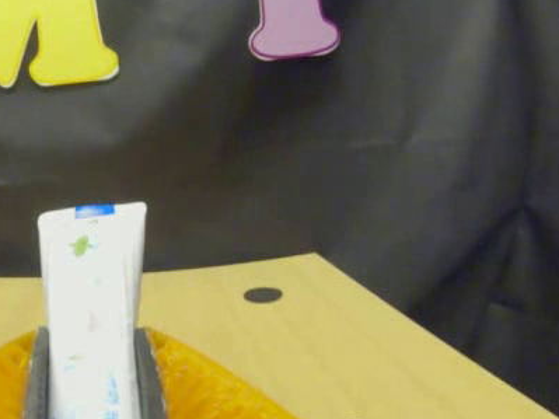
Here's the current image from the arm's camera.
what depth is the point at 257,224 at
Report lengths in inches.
about 28.9 in

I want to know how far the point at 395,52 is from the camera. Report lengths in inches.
about 27.6 in

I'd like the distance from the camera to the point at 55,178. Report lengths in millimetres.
about 650 mm

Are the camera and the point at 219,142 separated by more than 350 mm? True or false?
true

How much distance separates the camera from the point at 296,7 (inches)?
about 25.4 in

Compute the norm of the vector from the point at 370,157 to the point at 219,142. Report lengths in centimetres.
about 25.3 cm

